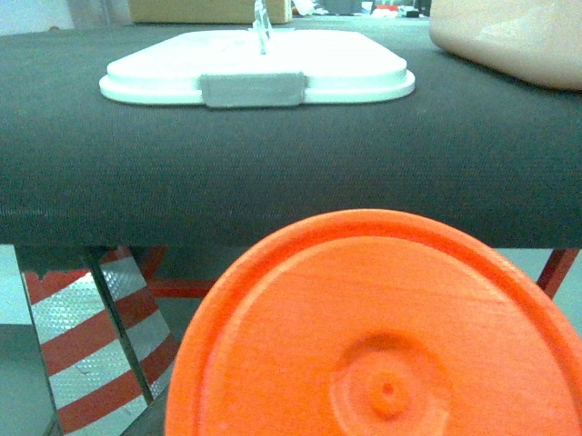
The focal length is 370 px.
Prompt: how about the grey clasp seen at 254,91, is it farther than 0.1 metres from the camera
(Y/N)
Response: Y

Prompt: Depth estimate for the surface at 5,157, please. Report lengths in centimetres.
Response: 19.1 centimetres

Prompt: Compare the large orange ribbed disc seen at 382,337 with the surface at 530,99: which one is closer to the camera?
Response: the large orange ribbed disc seen at 382,337

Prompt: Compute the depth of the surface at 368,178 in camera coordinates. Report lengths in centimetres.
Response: 18.4 centimetres

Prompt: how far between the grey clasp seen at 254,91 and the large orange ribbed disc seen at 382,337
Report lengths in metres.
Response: 0.186 metres

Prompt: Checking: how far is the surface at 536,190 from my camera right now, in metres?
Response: 0.186 metres

